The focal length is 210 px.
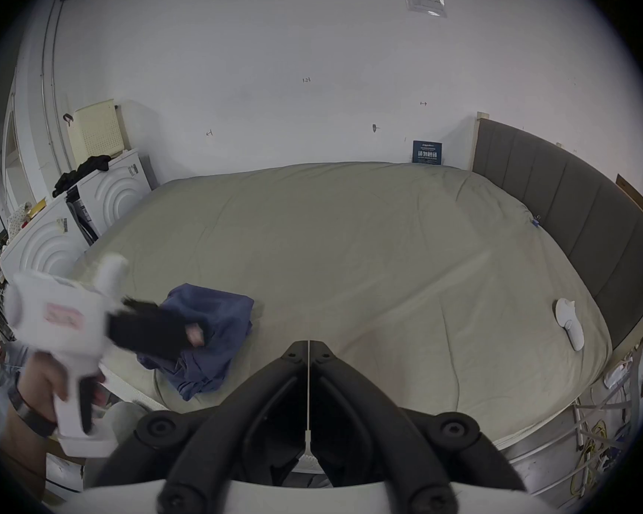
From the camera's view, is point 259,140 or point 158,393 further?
point 259,140

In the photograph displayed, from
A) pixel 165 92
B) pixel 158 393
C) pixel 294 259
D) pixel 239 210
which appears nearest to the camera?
pixel 158 393

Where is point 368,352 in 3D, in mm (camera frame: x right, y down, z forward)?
(74, 150, 305)

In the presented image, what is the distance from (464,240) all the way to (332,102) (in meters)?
0.92

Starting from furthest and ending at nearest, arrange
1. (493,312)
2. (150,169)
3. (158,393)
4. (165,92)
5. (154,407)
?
(150,169) > (165,92) > (493,312) > (158,393) > (154,407)

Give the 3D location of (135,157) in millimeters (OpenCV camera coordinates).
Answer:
(-1288, -688, 974)

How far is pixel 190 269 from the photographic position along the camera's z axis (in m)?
0.47

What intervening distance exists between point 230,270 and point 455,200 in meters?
0.74

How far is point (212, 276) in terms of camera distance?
1.471ft

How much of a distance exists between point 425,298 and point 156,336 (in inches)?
16.56

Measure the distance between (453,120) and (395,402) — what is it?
130.0 cm

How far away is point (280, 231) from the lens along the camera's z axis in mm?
569

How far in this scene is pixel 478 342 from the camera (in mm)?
284

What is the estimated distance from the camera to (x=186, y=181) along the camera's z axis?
1097 millimetres

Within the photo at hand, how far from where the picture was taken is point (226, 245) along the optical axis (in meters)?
0.54

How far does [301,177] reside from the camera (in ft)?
2.93

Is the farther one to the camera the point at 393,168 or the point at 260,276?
the point at 393,168

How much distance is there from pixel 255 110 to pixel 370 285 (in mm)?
1120

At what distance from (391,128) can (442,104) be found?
1.107ft

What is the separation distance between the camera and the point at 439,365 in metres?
0.27

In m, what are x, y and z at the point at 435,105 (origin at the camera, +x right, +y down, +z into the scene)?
(0.625, -0.798, 0.831)

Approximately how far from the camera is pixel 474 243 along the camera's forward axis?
459 millimetres

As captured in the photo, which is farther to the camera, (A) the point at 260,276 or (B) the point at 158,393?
(A) the point at 260,276
